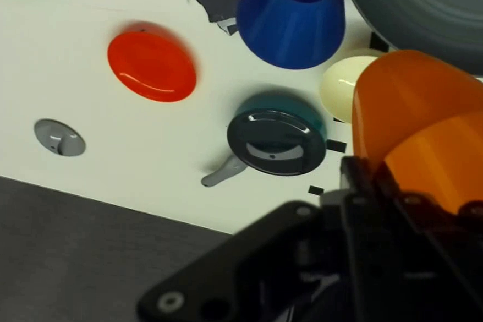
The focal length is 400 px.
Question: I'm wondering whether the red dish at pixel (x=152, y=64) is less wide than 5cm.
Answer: no

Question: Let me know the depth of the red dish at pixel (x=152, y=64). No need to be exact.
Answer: approximately 42cm

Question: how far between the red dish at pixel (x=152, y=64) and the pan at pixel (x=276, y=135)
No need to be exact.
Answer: approximately 15cm

